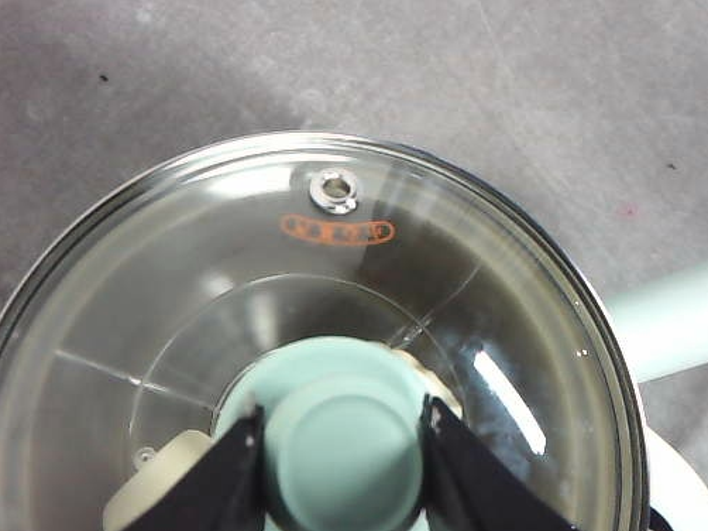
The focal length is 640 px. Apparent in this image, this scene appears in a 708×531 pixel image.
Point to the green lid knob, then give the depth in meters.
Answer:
(347,455), 0.107 meters

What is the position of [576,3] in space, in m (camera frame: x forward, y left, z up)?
(0.358, -0.122, 0.144)

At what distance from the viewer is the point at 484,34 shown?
0.345 m

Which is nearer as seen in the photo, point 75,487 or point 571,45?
point 75,487

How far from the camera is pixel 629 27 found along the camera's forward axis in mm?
360

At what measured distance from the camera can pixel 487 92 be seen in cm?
33.8

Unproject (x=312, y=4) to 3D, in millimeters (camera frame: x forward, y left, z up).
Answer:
(334, 22, 135)

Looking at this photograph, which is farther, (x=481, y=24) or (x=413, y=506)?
(x=481, y=24)

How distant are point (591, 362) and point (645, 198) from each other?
208mm

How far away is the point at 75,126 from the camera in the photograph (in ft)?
0.988

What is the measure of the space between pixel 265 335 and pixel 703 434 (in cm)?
24.7

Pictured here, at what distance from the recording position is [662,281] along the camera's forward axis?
0.689 ft

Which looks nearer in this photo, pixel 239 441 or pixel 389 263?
pixel 239 441

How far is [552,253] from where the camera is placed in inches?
6.64

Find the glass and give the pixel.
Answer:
(208, 242)

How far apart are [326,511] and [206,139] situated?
23.9cm

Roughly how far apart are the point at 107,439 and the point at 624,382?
0.428 feet

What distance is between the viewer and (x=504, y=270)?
0.171 m

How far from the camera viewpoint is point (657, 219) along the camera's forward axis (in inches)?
13.30
